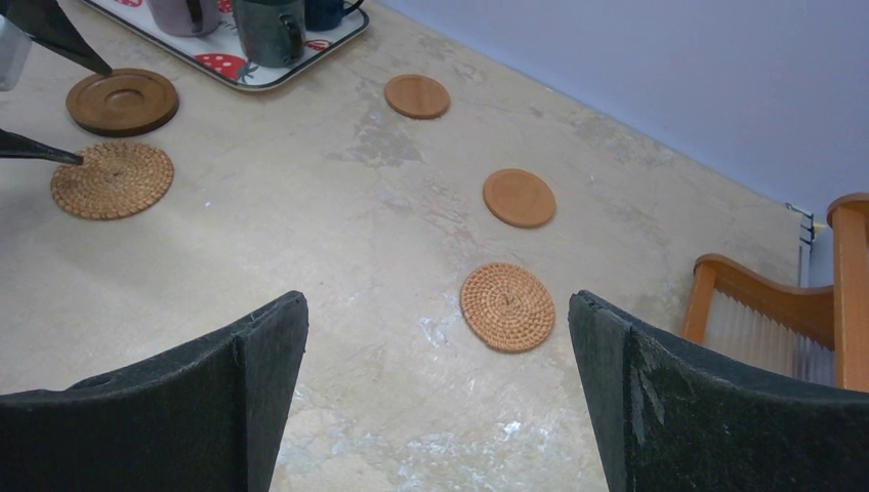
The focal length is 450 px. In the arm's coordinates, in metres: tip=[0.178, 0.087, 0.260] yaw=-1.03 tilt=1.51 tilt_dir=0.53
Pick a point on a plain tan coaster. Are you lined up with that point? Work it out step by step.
Plain tan coaster: at (516, 194)
Spot straight below the gripper: (392, 455)
Offset right in the image ≈ 0.132 m
Offset up in the image ≈ 0.300 m
Image right, in the arm's axes = (cos(yaw), sin(yaw)) = (cos(-1.03), sin(-1.03)) = (0.515, -0.857)
Image up, in the arm's axes = (-sin(yaw), cos(yaw)) = (0.857, 0.515)
Move = offset right × image right + offset up × image up = 0.132 × (0.515, -0.857) + 0.300 × (0.857, 0.515) = (0.325, 0.041) m
New position = tip + move = (0.178, 0.087) + (0.325, 0.041) = (0.503, 0.128) m
Length of the move = √(0.325² + 0.041²) = 0.328 m
Lined up (within 0.02 m)? 0.328 ≥ 0.02, so no
